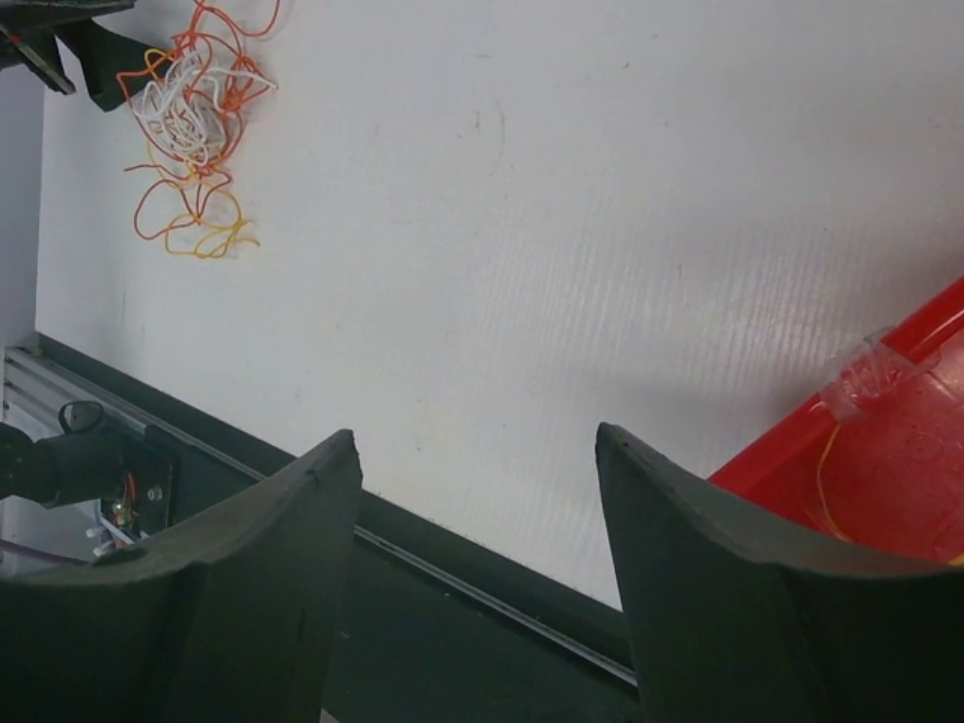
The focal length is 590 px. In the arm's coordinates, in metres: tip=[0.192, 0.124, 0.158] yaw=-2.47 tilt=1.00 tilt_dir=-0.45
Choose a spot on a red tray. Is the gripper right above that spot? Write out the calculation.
Red tray: pixel (884, 490)
Spot straight below the gripper: (663, 400)
Offset right in the image ≈ 0.087 m
Offset up in the image ≈ -0.031 m
Image right, in the arm's axes = (cos(yaw), sin(yaw)) = (cos(-2.47), sin(-2.47)) = (-0.783, -0.622)
Image up, in the arm's axes = (-sin(yaw), cos(yaw)) = (0.622, -0.783)
Move = offset right × image right + offset up × image up = 0.087 × (-0.783, -0.622) + (-0.031) × (0.622, -0.783) = (-0.087, -0.030) m
Goal = tip + move = (0.192, 0.124) + (-0.087, -0.030) = (0.105, 0.094) m
Length of the move = √((-0.087)² + (-0.030)²) = 0.092 m
Lined up (within 0.02 m)? 0.092 ≥ 0.02, so no
